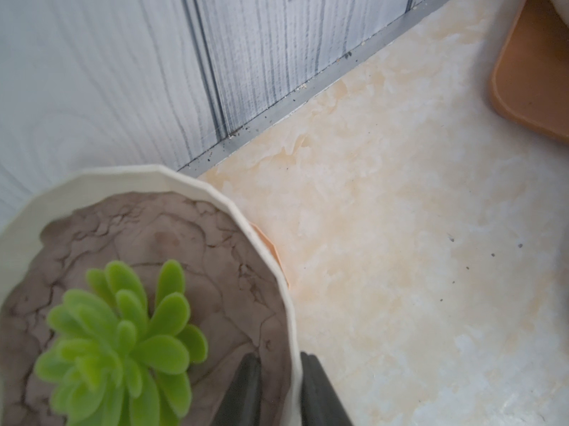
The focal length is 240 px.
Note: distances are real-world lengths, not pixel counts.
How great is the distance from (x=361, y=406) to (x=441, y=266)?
12.3 cm

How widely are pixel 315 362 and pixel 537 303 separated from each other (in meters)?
0.22

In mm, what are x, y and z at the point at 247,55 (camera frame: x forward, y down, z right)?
(188, -112, -29)

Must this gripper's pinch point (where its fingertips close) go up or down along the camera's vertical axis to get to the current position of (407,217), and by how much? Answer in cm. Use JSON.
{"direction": "up", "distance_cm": 5.1}

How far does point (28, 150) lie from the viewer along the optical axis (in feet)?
0.47

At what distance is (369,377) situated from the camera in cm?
18.5

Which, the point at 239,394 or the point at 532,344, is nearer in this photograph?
the point at 239,394

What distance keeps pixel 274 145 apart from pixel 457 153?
164mm

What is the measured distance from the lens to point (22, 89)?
0.12 meters

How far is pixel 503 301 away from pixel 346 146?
173 millimetres

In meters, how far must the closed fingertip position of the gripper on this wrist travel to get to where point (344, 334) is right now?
0.12

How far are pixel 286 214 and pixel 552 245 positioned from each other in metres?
0.22

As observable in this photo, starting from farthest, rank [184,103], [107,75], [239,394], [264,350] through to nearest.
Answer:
[184,103] > [107,75] > [264,350] > [239,394]

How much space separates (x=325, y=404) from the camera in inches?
2.51

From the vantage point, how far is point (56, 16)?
0.11 metres

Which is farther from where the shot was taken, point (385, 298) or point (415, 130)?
point (415, 130)

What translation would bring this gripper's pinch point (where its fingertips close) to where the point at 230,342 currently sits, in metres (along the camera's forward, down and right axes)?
(0.001, -0.006, -0.017)

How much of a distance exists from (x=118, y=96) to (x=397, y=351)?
0.867ft

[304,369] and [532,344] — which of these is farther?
[532,344]

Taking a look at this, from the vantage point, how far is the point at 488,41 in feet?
0.81

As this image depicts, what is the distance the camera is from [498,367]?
0.18 meters

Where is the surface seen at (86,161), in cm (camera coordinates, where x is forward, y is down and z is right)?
(16.9, -3.5, -14.5)

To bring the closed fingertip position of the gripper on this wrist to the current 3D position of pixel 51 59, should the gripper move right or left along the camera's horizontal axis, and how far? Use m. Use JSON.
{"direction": "left", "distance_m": 0.115}

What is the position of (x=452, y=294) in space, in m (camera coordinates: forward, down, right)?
(0.198, 0.062, 0.135)

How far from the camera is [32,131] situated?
0.14 meters

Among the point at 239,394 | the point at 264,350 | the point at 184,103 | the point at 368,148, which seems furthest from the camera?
the point at 368,148

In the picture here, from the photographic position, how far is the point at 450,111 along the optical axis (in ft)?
0.77
